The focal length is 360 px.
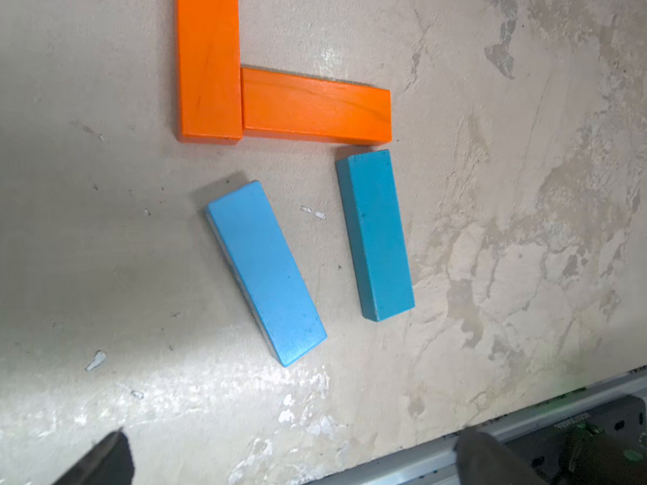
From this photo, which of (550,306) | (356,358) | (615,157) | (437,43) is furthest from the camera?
(615,157)

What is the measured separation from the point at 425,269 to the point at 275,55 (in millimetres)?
148

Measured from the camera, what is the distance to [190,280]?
0.565ft

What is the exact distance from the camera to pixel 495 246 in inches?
10.51

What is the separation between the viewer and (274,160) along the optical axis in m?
0.192

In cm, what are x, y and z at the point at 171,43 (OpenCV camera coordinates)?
(-7.1, -8.7, 16.7)

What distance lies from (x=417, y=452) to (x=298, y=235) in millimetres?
154

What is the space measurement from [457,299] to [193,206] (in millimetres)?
179

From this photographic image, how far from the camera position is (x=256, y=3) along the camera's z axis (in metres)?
0.185

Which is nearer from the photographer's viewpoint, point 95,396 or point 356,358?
point 95,396

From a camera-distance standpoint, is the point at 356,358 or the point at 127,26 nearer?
the point at 127,26

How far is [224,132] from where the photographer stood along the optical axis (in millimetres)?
167

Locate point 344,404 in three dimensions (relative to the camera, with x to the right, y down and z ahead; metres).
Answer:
(0.011, 0.088, 0.212)

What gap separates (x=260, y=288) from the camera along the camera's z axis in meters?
0.173

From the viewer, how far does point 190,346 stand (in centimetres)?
17.2

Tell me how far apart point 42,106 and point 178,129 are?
0.053 metres

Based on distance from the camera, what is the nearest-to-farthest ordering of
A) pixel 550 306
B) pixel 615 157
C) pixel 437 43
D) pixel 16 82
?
pixel 16 82 → pixel 437 43 → pixel 550 306 → pixel 615 157

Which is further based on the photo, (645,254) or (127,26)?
(645,254)

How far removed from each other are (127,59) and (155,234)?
0.241 ft

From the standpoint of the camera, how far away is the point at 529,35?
0.282 m

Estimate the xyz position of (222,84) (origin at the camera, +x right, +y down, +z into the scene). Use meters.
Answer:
(-0.047, -0.068, 0.165)

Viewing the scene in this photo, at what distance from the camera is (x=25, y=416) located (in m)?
0.143

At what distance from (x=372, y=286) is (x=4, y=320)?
16.8cm
